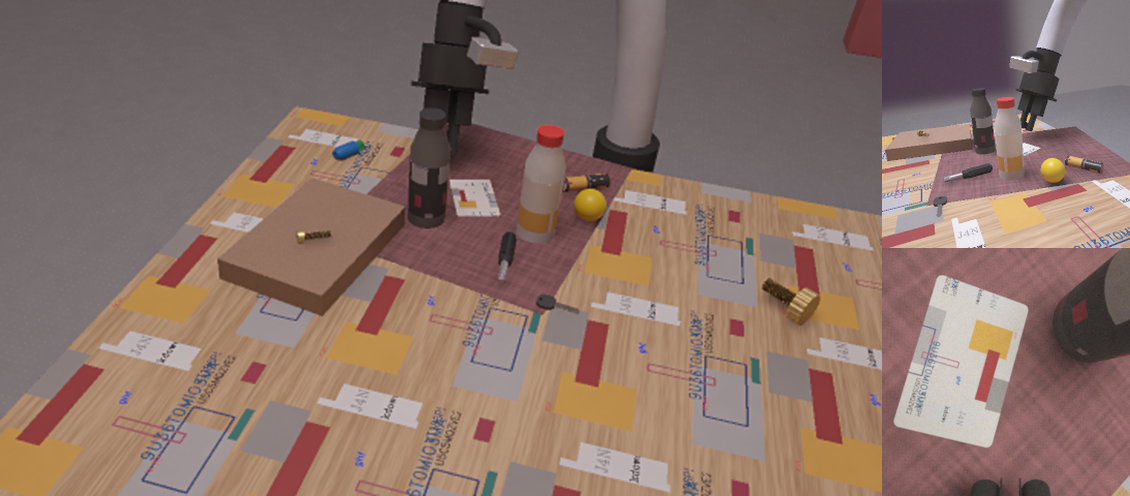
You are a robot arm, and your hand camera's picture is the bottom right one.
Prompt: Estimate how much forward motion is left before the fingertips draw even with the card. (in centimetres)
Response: 4.4 cm

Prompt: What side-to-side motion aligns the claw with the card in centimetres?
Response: Left 2.7 cm

